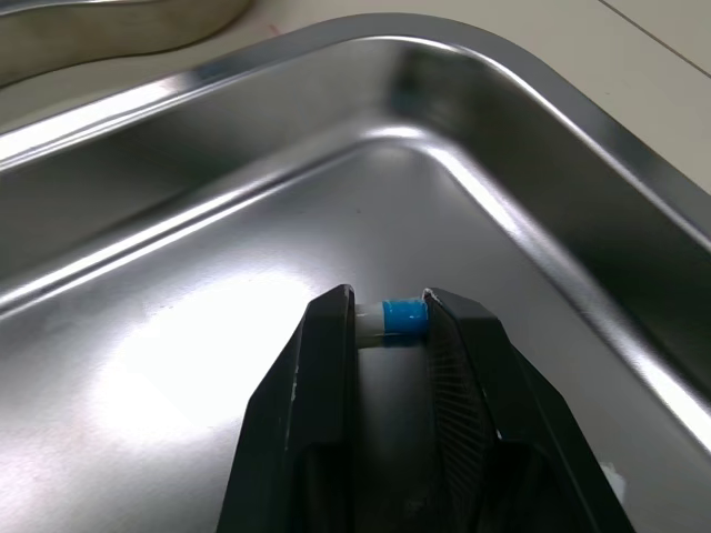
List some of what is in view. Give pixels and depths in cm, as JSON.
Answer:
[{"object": "blue-white capsule", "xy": [404, 318], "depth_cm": 9.9}]

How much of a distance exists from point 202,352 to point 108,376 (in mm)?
21

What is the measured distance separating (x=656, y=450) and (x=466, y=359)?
61 millimetres

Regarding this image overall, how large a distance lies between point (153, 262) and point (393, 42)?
0.087 meters

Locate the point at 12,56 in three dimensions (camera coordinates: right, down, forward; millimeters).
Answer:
(-107, -66, 133)

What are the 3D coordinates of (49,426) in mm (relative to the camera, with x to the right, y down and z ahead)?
(-65, 33, 90)

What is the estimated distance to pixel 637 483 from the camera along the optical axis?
0.091m

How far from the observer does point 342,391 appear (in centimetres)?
6.3

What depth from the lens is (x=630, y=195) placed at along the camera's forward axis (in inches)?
3.84

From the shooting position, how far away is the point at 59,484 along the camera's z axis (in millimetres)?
85

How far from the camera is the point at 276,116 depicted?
12.0 cm

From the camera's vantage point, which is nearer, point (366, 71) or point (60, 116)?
point (60, 116)

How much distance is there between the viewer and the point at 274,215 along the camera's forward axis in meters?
0.120

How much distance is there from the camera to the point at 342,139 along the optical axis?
0.422 feet

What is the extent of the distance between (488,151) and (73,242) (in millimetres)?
112

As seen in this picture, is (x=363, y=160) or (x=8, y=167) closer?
(x=8, y=167)

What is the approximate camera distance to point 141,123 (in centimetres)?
10.3

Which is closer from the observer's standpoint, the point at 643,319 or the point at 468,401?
the point at 468,401
